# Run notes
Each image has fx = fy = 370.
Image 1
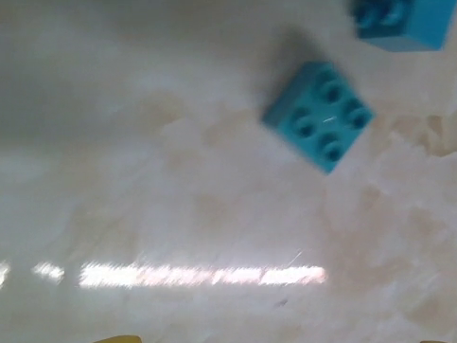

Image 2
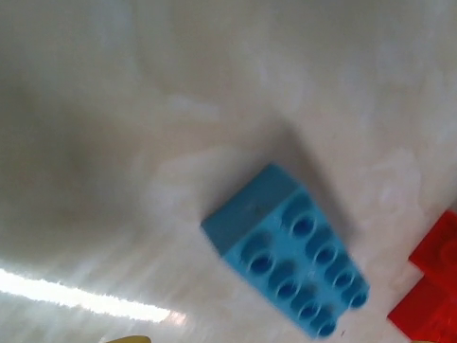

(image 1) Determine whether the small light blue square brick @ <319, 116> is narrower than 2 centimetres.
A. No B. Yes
A.
